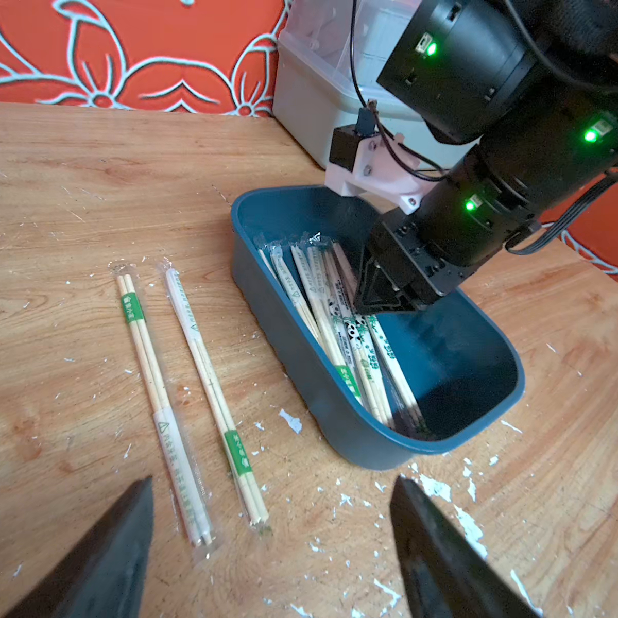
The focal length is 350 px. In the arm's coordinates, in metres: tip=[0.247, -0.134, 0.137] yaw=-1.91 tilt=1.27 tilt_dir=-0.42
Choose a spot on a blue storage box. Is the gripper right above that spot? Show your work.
Blue storage box: pixel (460, 361)
Spot straight below the gripper: (208, 580)
Gap right in the image ≈ 0.198 m
Gap up in the image ≈ 0.145 m
Image right, in the arm's axes = (cos(yaw), sin(yaw)) = (cos(-1.91), sin(-1.91)) = (-0.333, -0.943)
Image up, in the arm's axes = (-sin(yaw), cos(yaw)) = (0.943, -0.333)
Move = gap right × image right + gap up × image up = 0.198 × (-0.333, -0.943) + 0.145 × (0.943, -0.333) = (0.071, -0.235) m
Target = tip + move = (0.247, -0.134) + (0.071, -0.235) = (0.318, -0.369) m
Length of the move = √(0.071² + (-0.235)²) = 0.245 m
Lined up (within 0.02 m)? 0.245 ≥ 0.02, so no
